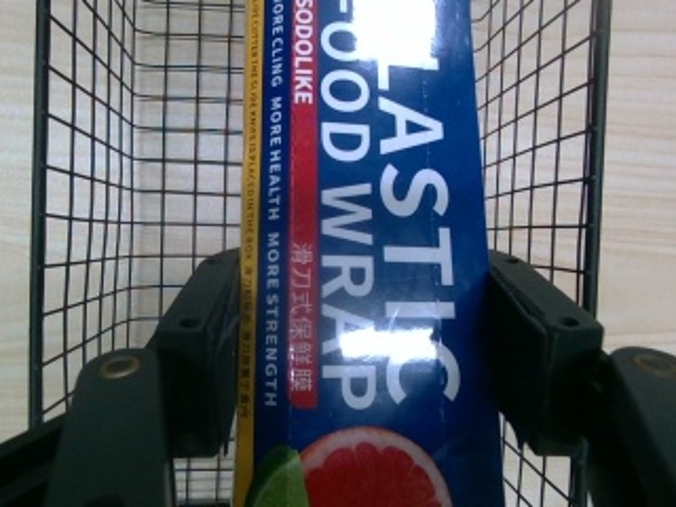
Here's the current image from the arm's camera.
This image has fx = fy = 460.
From point [159, 91] to the plastic wrap box near [374, 212] it is 14cm.
The difference in camera distance, point [159, 91] minus point [594, 288], is 5cm.
The 3D distance between point [203, 377] and point [537, 294] comes to 6cm.
